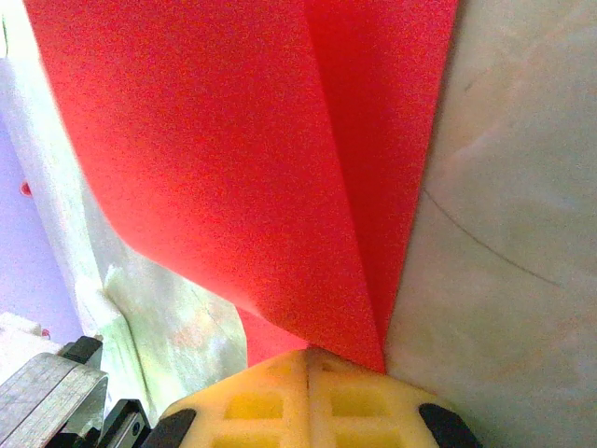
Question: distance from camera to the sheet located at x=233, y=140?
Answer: Approximately 7.6 cm.

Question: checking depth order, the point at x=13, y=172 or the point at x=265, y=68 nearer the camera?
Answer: The point at x=265, y=68 is nearer.

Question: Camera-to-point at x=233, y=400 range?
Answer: About 6.9 cm from the camera.

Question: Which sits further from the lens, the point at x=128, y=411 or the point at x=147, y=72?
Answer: The point at x=128, y=411, it's more distant.

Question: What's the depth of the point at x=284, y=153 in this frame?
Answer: 6.9 cm, roughly.

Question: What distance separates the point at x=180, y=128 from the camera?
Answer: About 8.7 cm.

